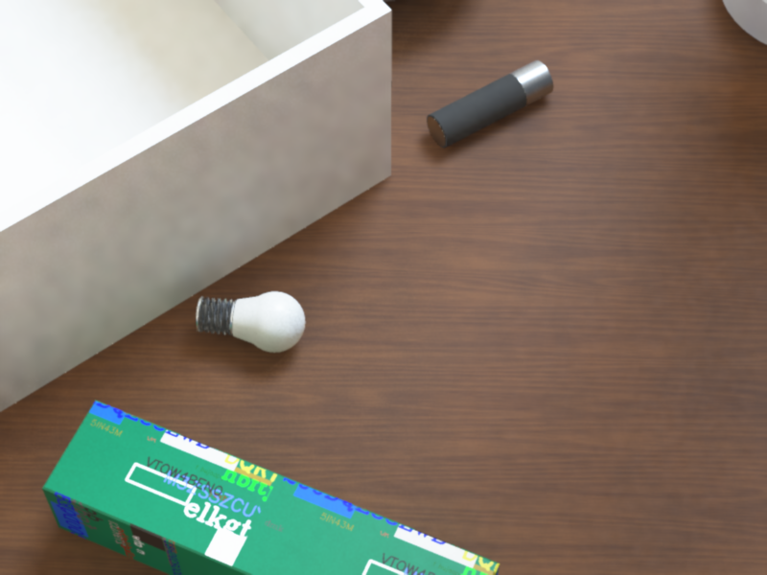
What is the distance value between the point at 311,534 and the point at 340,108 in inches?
7.65

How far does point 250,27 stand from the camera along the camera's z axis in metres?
0.826

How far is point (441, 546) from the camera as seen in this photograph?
0.645 metres

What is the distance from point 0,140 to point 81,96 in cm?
4.7

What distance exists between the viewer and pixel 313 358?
29.07 inches

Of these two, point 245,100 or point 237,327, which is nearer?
point 245,100

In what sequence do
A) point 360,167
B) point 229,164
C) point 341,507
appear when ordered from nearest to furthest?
point 341,507 → point 229,164 → point 360,167

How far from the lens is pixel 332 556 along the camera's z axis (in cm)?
64.3

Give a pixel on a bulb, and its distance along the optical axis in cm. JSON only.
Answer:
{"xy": [254, 319], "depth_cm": 72.2}

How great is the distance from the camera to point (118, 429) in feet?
2.210

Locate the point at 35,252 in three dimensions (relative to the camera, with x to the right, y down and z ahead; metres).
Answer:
(-0.141, -0.014, 0.656)

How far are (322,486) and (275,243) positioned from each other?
129 millimetres

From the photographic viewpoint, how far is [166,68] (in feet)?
2.711

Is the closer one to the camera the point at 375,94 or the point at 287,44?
the point at 375,94

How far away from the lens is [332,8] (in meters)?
0.724

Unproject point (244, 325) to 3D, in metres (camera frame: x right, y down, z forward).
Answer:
(-0.063, 0.017, 0.724)

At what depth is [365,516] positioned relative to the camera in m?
0.653

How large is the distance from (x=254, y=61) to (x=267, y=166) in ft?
0.418
